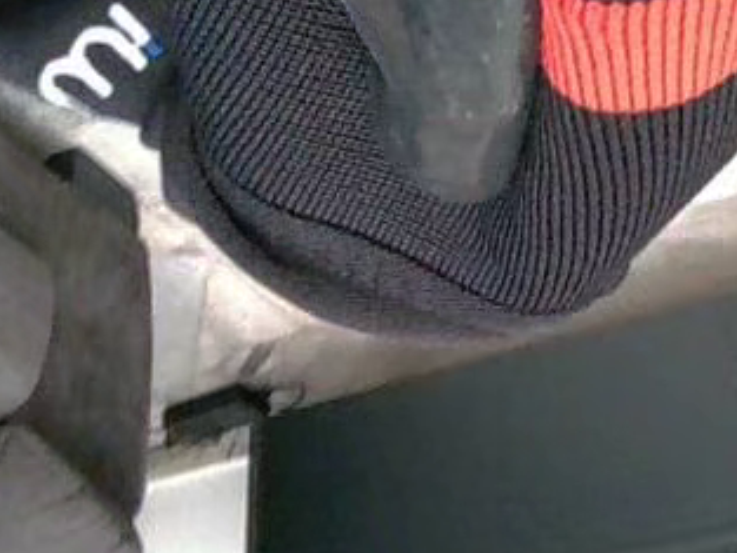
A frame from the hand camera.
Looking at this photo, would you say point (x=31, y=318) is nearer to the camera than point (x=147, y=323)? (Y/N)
Y.
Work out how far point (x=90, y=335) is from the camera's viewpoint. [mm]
About 1080 mm.
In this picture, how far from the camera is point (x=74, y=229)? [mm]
That's 1106 mm.
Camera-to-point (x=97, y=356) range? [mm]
Close to 1081 mm.
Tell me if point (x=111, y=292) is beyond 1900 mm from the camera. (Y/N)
N.
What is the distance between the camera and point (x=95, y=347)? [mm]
Approximately 1081 mm.
